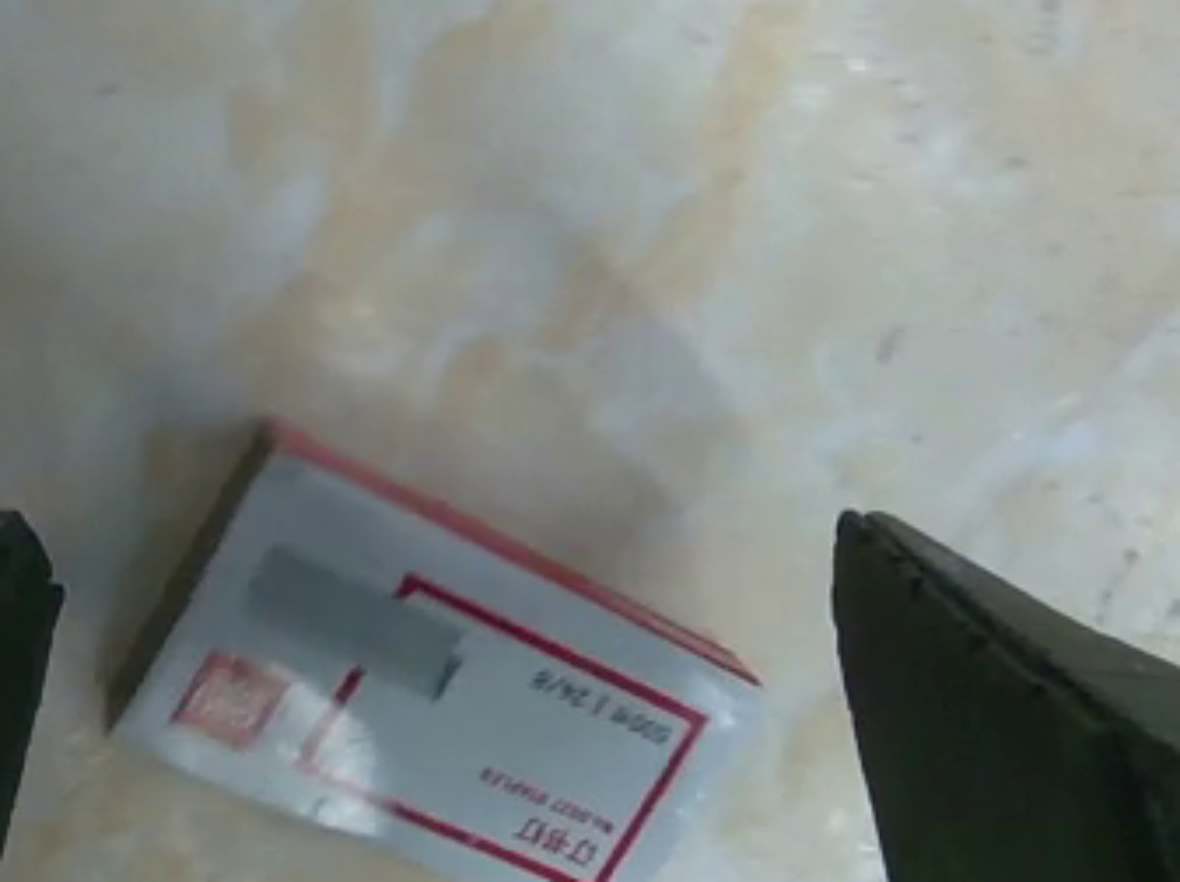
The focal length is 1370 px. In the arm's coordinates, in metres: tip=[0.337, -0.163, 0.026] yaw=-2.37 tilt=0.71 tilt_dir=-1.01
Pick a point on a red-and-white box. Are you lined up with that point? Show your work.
Red-and-white box: at (372, 663)
Spot straight below the gripper: (424, 518)
Error right in the image: about -0.006 m
Error up in the image: about -0.018 m
Image right, in the arm's axes = (cos(yaw), sin(yaw)) = (cos(-2.37), sin(-2.37)) = (-0.717, -0.697)
Image up, in the arm's axes = (-sin(yaw), cos(yaw)) = (0.697, -0.717)
Move = error right * image right + error up * image up = -0.006 * (-0.717, -0.697) + (-0.018) * (0.697, -0.717) = (-0.008, 0.017) m
New position = tip + move = (0.337, -0.163) + (-0.008, 0.017) = (0.329, -0.146) m
Length of the move = sqrt((-0.008)^2 + 0.017^2) = 0.019 m
Lined up (within 0.02 m)? 0.019 < 0.02, so yes
